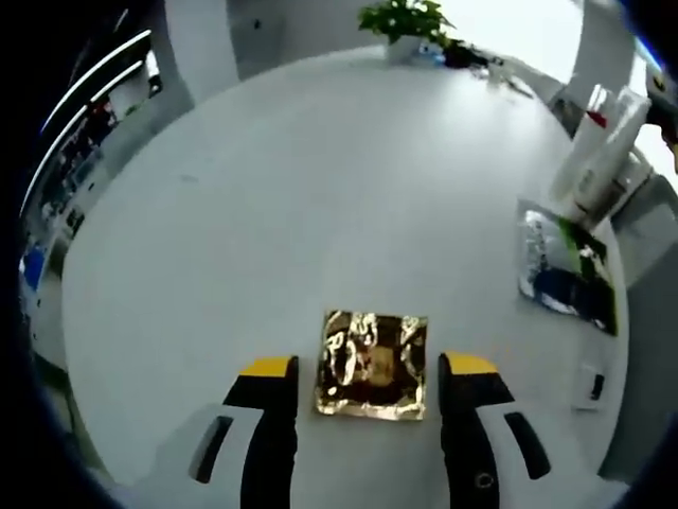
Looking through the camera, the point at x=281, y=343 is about 127 mm away.
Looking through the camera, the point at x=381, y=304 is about 139 mm away.
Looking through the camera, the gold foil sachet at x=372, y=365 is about 120 mm away.
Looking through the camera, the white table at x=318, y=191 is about 193 mm away.
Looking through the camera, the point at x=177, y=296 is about 142 mm away.
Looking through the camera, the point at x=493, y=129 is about 277 mm away.
